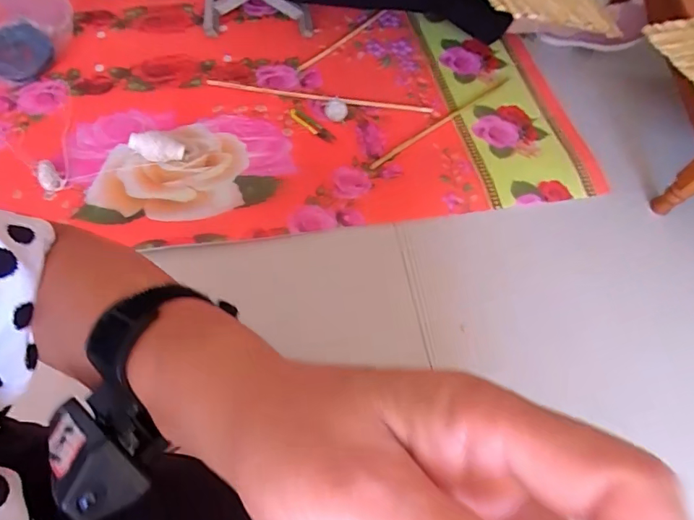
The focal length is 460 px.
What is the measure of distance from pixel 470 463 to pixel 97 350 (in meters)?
0.169

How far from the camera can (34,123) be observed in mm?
892

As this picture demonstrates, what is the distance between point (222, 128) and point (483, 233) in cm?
60.8

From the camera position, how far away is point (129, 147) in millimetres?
882

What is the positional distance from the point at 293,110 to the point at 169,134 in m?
0.282

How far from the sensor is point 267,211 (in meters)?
0.892

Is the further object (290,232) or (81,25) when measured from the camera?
(81,25)

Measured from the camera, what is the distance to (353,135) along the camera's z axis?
3.370ft

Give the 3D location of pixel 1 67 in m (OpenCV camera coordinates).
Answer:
(-0.738, -0.412, 0.927)

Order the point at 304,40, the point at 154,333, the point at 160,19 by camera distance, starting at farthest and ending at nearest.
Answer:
the point at 304,40 → the point at 160,19 → the point at 154,333

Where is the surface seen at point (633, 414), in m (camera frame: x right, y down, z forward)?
(0.628, 0.342, 1.068)

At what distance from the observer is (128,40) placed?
3.574 ft

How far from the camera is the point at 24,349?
24.8 centimetres

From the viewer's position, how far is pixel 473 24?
1.144m

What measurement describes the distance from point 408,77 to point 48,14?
864 millimetres

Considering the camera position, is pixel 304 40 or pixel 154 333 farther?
pixel 304 40

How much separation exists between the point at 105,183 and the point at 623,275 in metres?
1.117

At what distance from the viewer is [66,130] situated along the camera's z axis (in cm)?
90.0

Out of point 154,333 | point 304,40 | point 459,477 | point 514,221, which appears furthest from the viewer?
point 304,40

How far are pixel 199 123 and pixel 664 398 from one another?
3.880 feet

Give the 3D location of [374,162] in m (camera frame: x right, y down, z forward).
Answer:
(0.057, -0.209, 0.994)

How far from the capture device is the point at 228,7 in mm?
1188

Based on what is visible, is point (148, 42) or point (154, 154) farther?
point (148, 42)
